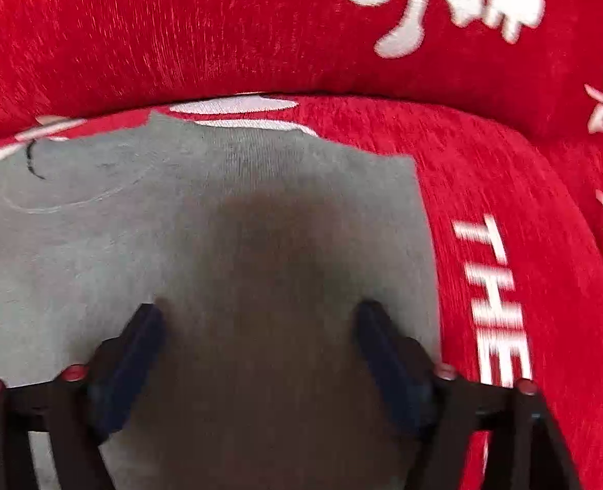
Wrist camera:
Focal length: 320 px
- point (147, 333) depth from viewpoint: 9.2 centimetres.
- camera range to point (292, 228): 14.5 centimetres.
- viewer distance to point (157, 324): 10.4 centimetres.
